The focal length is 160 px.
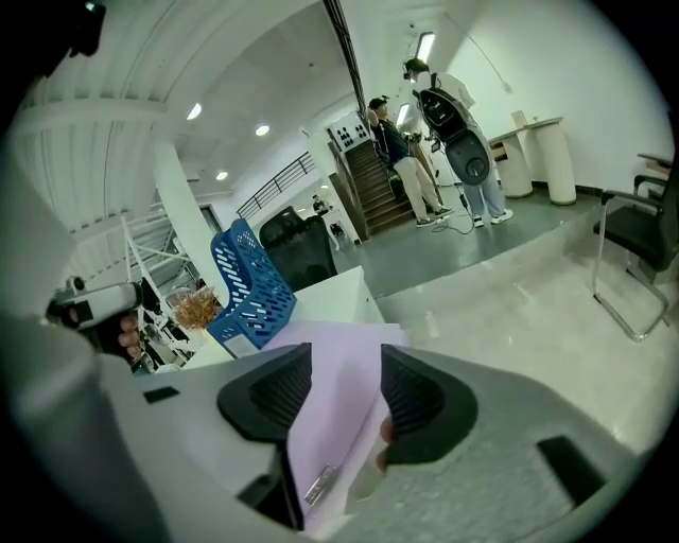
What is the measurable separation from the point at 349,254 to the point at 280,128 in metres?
6.659

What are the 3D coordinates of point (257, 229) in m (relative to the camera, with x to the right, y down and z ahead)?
(-4.109, -1.870, 7.177)

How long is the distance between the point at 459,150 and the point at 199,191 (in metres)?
9.178

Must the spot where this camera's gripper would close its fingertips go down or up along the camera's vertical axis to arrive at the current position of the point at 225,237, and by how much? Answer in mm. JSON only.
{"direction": "up", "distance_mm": 145}

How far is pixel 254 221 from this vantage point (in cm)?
713.8

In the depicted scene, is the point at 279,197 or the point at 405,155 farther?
the point at 279,197

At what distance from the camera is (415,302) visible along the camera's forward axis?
1.054 meters

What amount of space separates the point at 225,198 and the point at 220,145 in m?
2.829

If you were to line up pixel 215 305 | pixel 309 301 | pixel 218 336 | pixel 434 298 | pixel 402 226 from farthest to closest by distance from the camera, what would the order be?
pixel 402 226
pixel 434 298
pixel 215 305
pixel 309 301
pixel 218 336

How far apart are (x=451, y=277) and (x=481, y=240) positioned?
521mm

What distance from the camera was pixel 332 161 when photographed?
3392 millimetres

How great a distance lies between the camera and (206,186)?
555.5cm

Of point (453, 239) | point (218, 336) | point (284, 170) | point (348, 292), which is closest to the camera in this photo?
point (218, 336)

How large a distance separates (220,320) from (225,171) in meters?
8.552

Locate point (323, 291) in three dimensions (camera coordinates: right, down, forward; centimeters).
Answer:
(-5.8, 7.3, 49.8)

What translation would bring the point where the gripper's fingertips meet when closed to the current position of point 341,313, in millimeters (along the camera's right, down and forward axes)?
(6, 48, 241)

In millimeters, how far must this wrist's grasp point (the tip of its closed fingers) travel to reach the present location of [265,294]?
321

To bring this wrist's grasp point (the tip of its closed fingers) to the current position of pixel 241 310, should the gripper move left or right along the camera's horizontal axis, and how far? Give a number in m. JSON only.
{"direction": "left", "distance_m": 0.186}

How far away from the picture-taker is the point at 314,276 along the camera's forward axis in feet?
3.387

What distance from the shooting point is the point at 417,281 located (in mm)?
1067

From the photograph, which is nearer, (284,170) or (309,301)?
(309,301)

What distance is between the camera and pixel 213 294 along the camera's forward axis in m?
0.540

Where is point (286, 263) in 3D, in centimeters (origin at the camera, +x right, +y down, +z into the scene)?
(-37.6, -3.0, 106.8)

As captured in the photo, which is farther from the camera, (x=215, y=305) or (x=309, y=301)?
(x=215, y=305)

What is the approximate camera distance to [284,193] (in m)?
6.580

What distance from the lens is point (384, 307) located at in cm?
112.9

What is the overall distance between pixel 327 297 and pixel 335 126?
877.2cm
